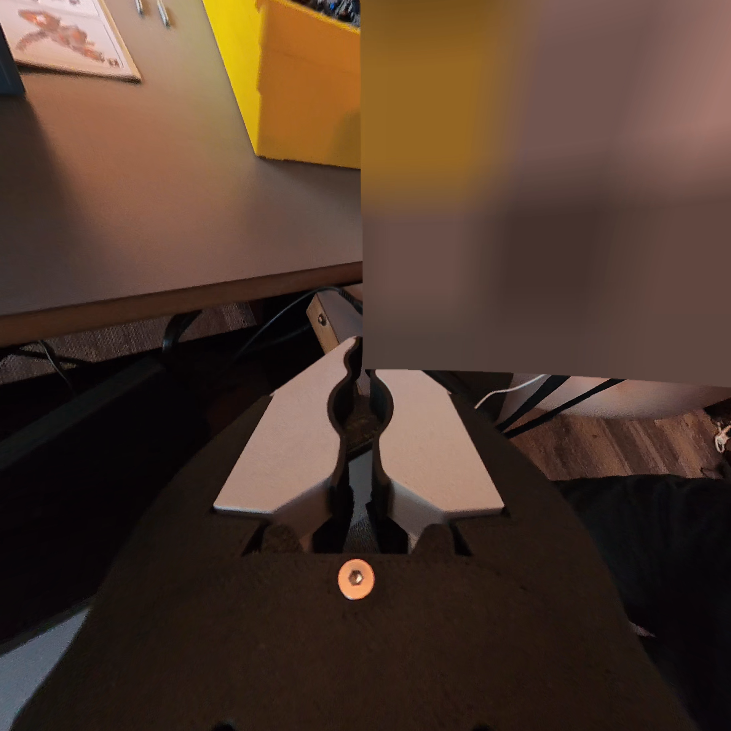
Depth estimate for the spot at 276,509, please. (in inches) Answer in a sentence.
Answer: In camera coordinates, the spot at 276,509 has a depth of 2.5 inches.
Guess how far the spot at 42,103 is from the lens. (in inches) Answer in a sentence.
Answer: The range from the camera to the spot at 42,103 is 7.7 inches.
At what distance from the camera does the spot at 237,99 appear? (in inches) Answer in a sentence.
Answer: The range from the camera to the spot at 237,99 is 10.3 inches.
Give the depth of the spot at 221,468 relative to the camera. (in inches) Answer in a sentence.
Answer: The z-distance from the camera to the spot at 221,468 is 2.9 inches.
